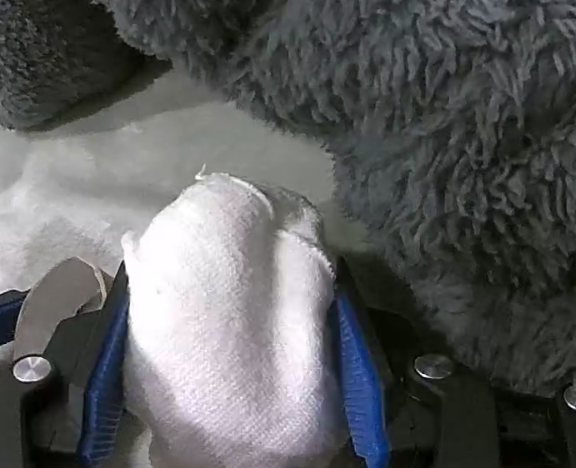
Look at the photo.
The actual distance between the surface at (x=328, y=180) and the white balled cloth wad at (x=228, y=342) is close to 0.096 meters.
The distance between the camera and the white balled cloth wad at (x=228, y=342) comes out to 0.097 meters.
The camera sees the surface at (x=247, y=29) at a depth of 0.096 meters.
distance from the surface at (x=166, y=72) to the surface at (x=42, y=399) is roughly 0.197 meters
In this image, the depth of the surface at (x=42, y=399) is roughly 0.072 meters.
